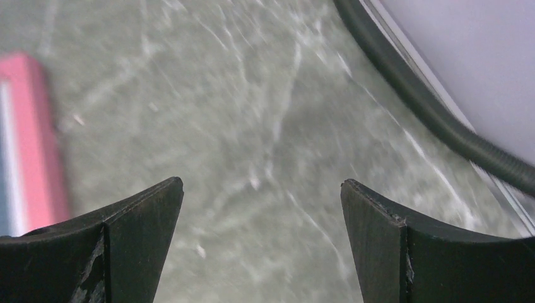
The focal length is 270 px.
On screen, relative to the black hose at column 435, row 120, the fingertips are lower.
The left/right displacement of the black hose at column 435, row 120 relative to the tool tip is 0.160m to the right.
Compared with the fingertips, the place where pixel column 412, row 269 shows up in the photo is lower.
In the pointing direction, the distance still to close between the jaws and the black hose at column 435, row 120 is 0.107m.
